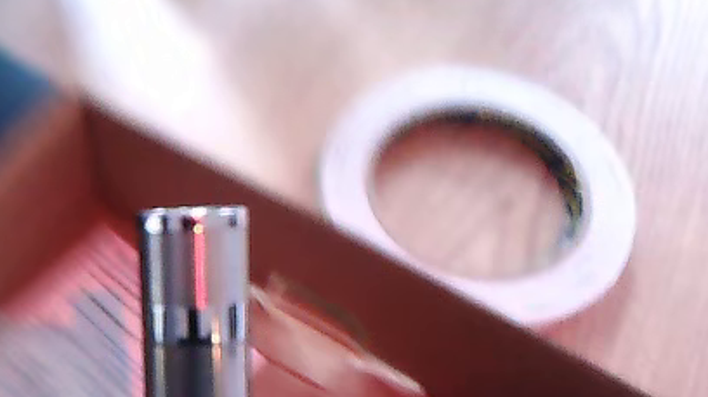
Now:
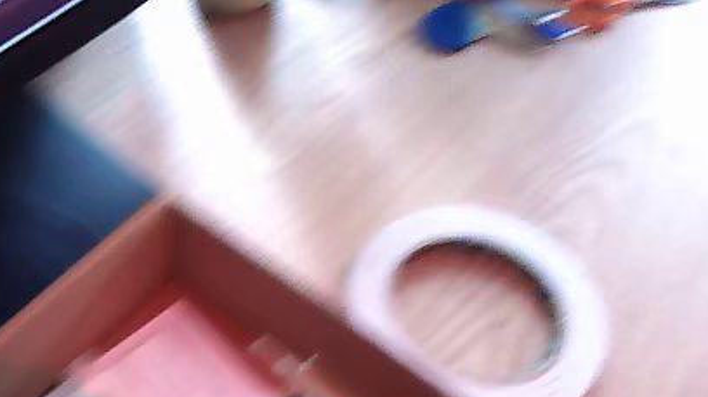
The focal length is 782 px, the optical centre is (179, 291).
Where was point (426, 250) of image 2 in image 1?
[408, 127]
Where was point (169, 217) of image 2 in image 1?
[83, 119]
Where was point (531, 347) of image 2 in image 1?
[547, 228]
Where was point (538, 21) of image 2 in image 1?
out of view
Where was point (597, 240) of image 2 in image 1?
[610, 91]
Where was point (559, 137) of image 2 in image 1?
out of view
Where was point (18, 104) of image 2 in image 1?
out of view
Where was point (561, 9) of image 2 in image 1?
out of view
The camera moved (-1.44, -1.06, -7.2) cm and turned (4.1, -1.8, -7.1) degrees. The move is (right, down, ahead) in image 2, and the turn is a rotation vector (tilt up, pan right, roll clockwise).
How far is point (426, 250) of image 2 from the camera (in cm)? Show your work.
Match in image 1: (408, 127)
Lens distortion: small
Corrected for the turn = (408, 127) rotated by (-4.1, 1.8, 7.1) degrees = (447, 214)
Shift in y = 214 - 250 = -36 px
Pixels from centre = 214 - 291 = -77 px
Depth = (focal length × move down - pixels from centre × move ahead) / shift = (782 × (-1.06) - (-77) × (-7.2)) / (-36) = (-828.92 - 554.4) / (-36) = -1383.32 / (-36) = 38.4 cm
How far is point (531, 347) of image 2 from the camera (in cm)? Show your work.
Match in image 1: (547, 228)
Lens distortion: small
Corrected for the turn = (547, 228) rotated by (-4.1, 1.8, 7.1) degrees = (579, 332)
Shift in x = 579 - 531 = 48 px
Pixels from centre = 579 - 179 = 400 px
Depth = (focal length × move right - pixels from centre × move ahead) / shift = (782 × (-1.44) - 400 × (-7.2)) / 48 = (-1126.08 - (-2880)) / 48 = 1753.92 / 48 = 36.5 cm
